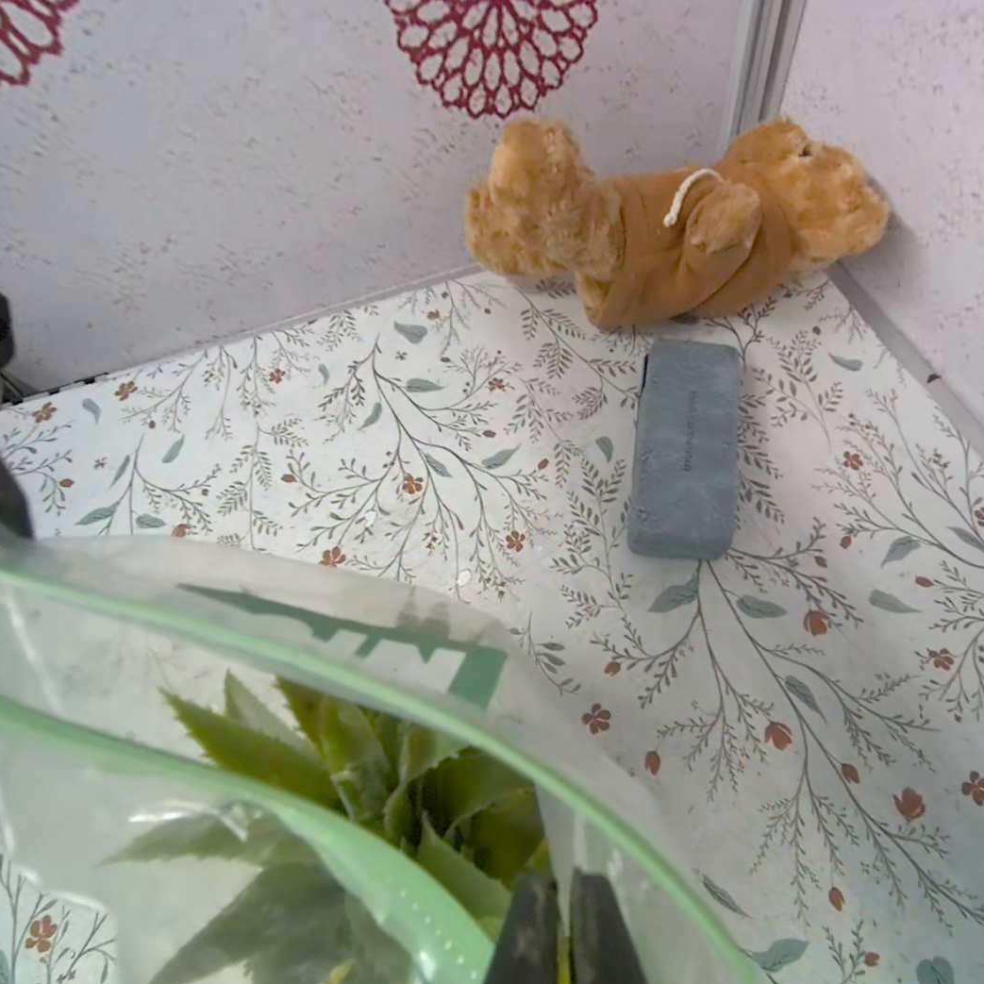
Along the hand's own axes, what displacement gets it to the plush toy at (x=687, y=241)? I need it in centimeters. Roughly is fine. 8 centimetres to the right / 7 centimetres up / 43 centimetres forward
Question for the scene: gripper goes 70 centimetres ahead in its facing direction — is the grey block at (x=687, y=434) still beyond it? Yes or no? No
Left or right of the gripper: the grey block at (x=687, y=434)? Right
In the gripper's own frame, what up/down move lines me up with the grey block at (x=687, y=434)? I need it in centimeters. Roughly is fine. 4 centimetres down
